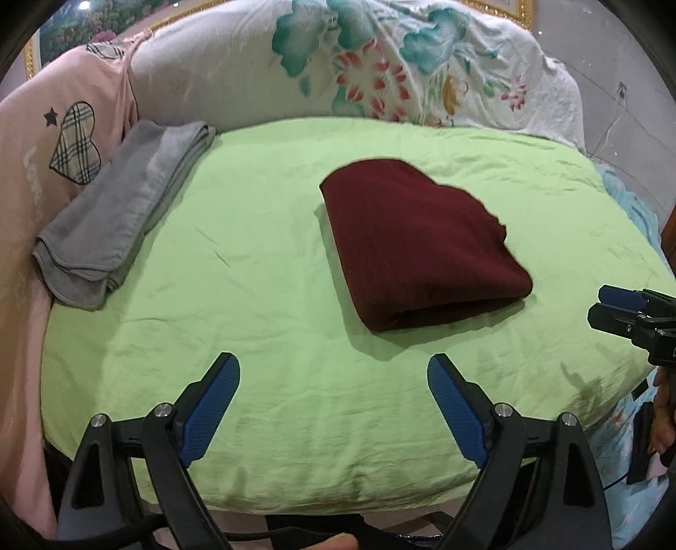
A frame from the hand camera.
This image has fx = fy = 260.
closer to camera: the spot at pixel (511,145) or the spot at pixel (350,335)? the spot at pixel (350,335)
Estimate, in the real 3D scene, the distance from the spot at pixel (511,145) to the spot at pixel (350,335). 71.1 centimeters
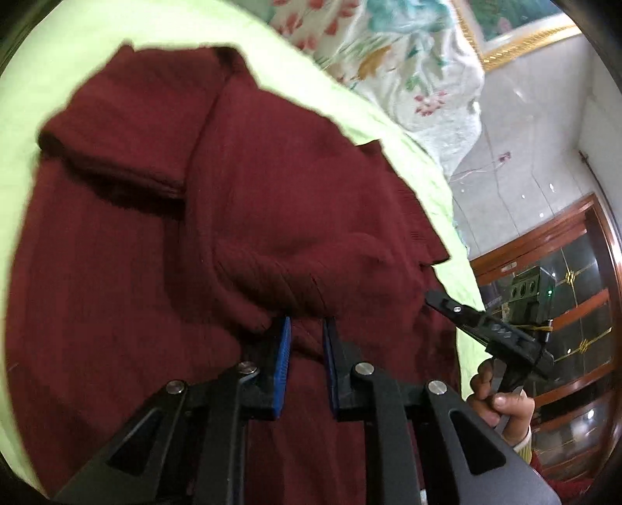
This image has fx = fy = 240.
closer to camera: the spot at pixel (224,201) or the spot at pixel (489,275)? the spot at pixel (224,201)
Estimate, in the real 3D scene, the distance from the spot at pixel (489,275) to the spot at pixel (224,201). 235.1 centimeters
